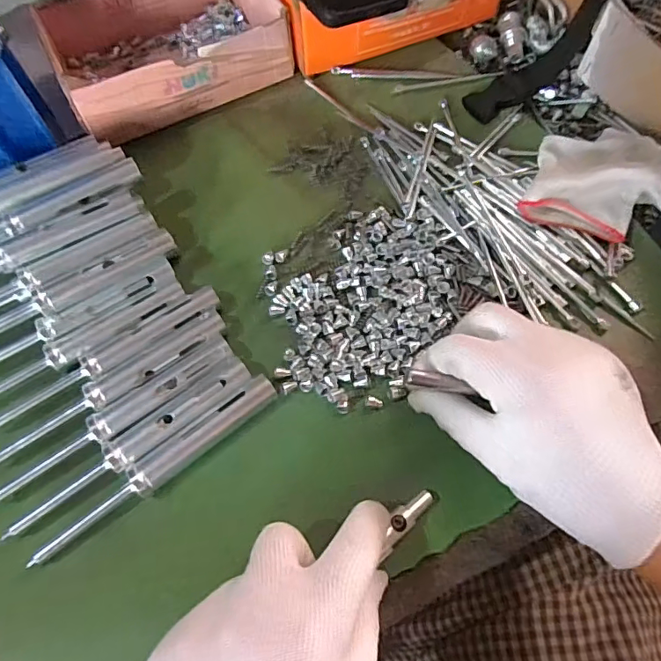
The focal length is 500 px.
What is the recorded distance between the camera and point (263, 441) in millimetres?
287

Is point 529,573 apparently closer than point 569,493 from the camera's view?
No

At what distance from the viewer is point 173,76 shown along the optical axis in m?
0.36

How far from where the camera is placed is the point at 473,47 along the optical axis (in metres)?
0.41

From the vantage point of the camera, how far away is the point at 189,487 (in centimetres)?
27.7

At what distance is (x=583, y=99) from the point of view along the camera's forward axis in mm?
389

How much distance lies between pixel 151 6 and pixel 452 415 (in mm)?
432

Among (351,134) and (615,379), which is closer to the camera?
(615,379)

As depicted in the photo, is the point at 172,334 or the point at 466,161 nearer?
the point at 172,334

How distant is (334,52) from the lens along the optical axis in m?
0.40

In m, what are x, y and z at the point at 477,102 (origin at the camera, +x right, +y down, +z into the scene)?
(0.115, -0.178, 0.384)

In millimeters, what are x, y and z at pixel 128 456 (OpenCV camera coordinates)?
(-108, 67, 271)

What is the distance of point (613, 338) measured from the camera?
0.30m

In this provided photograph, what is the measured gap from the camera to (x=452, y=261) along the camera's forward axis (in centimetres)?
32.6

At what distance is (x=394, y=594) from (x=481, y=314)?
145mm

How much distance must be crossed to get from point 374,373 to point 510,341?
3.46 inches

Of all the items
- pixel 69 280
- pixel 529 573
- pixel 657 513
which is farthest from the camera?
pixel 529 573

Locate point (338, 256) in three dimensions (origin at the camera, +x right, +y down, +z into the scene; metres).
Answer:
(0.005, -0.050, 0.336)

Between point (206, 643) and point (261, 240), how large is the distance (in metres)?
0.24

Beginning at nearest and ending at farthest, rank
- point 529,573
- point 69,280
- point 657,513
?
point 657,513 < point 69,280 < point 529,573

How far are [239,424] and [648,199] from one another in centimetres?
29.4

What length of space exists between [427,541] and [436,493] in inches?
0.95

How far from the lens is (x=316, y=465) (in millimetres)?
278
